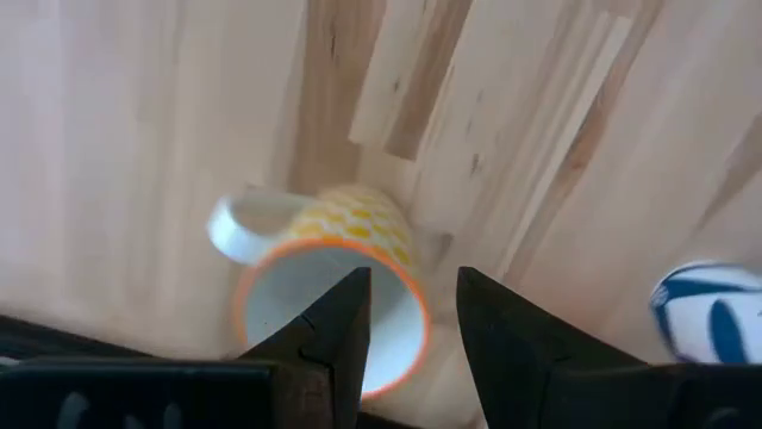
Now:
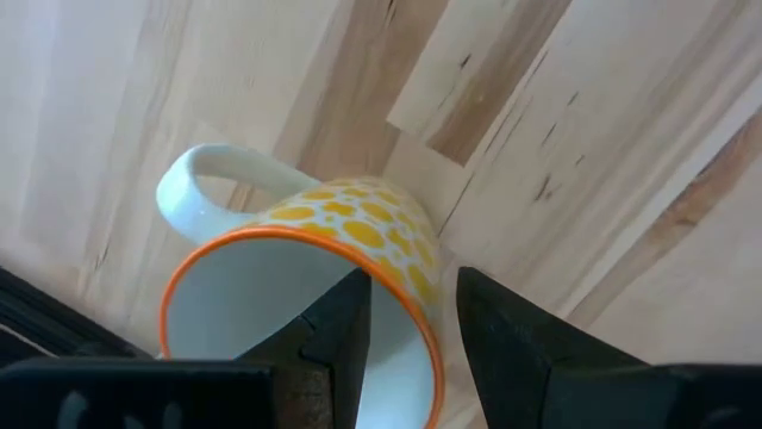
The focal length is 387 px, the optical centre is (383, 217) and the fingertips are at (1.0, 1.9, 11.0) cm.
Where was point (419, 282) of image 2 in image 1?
[401, 255]
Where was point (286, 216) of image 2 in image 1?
[306, 231]
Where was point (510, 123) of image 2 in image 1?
[439, 122]
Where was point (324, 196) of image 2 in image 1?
[322, 210]
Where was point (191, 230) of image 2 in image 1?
[242, 257]
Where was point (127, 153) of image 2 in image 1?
[147, 206]
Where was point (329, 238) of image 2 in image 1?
[338, 240]
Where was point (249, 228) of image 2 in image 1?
[285, 246]
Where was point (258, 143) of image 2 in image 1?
[252, 175]
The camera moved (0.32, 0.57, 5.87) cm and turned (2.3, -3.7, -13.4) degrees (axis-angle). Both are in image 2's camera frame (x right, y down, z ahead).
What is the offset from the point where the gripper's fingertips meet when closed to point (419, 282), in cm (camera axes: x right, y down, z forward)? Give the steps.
Same point in image 1: (401, 255)
Lens distortion: small
With the camera's turn undone = (401, 255) rotated by (-2.3, 3.7, 13.4) degrees = (415, 277)
Parallax in y = 277 − 282 = -5 px, too small to triangulate
Estimated depth ≈ 10.5 cm
Right of the camera = (x − centre x) × depth / focal length = (419 − 383) × 10.5 / 387 = 1.0 cm
Down from the camera = (y − centre y) × depth / focal length = (282 − 217) × 10.5 / 387 = 1.8 cm
Offset = (right, down, depth) − fingertips = (1.0, 1.8, 10.5) − (1.0, 1.9, 11.0) = (0.0, -0.1, -0.5) cm
Would the fingertips close on that exact spot? yes
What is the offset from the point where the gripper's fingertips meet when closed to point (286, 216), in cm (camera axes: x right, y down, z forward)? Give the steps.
Same point in image 1: (306, 231)
Lens distortion: small
With the camera's turn undone = (306, 231) rotated by (-2.3, 3.7, 13.4) degrees = (328, 231)
Parallax in x = 328 − 286 = 42 px
Pixels from centre = 328 − 383 = -55 px
Depth = (focal length × move right − pixels from centre × move ahead) / parallax = (387 × 0.32 − (-55) × 5.87) / 42 = (123.84 − (-322.85)) / 42 = 446.69 / 42 = 10.6 cm
Right of the camera = (x − centre x) × depth / focal length = (286 − 383) × 10.6 / 387 = -2.7 cm
Down from the camera = (y − centre y) × depth / focal length = (216 − 217) × 10.6 / 387 = 0.0 cm
Offset = (right, down, depth) − fingertips = (-2.7, 0.0, 10.6) − (1.0, 1.9, 11.0) = (-3.7, -1.9, -0.4) cm
Would the fingertips close on that exact spot? no
